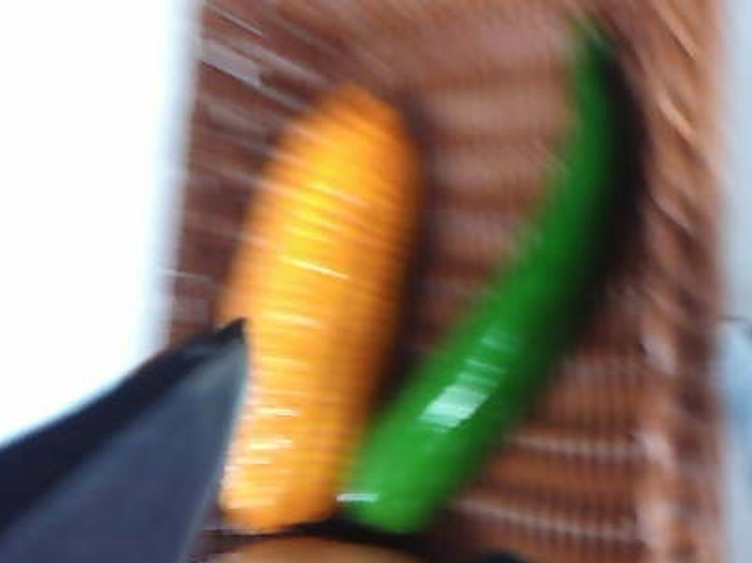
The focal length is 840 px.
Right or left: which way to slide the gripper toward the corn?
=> left
